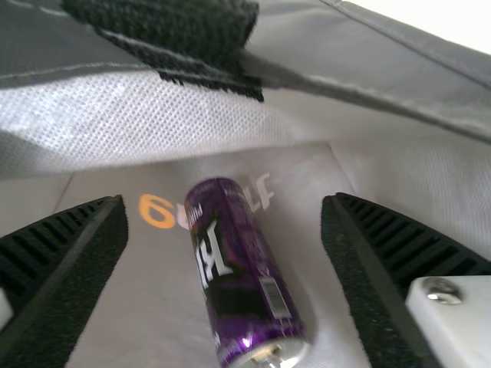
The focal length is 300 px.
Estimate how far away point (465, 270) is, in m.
0.071
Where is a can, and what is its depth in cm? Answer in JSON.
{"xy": [256, 323], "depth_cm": 16.7}
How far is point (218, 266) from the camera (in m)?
0.202
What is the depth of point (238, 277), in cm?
19.1
